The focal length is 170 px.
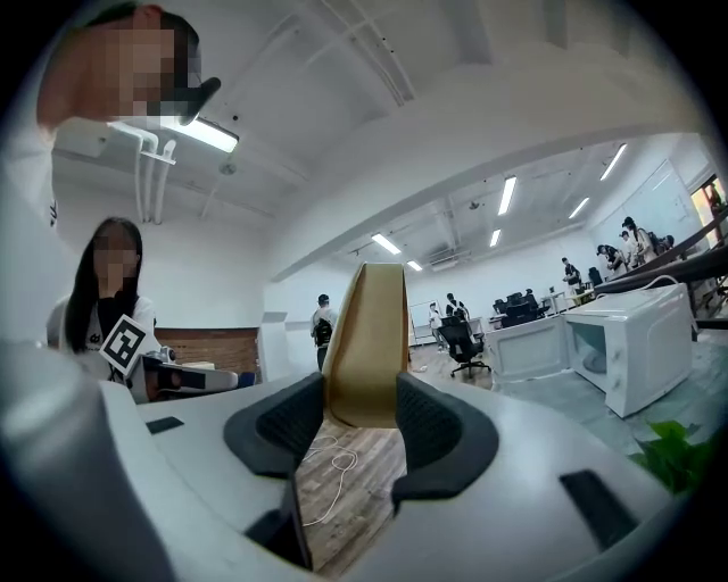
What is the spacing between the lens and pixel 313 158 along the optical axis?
210.9 cm

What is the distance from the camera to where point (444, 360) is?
12.540 feet

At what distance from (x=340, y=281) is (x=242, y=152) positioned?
3.513 metres

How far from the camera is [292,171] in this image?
2007mm

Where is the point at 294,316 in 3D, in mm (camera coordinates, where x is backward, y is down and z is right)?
(-3285, 584, -1337)

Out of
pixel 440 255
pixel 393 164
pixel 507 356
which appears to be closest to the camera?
pixel 507 356

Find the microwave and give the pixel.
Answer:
(638,346)

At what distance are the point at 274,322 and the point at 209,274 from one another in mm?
1236

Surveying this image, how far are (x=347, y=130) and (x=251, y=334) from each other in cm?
324.8

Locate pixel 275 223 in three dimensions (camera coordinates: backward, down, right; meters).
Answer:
(-2.614, -1.067, -1.422)

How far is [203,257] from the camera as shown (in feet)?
6.426

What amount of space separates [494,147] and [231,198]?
3.386 metres

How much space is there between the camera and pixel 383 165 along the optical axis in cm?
154.8

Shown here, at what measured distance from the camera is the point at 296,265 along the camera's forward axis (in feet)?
7.471

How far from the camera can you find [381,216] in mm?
1600

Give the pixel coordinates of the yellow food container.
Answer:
(367, 329)

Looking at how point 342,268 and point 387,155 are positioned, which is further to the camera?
point 342,268

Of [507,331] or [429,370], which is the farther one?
[429,370]

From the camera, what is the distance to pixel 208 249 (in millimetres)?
2039
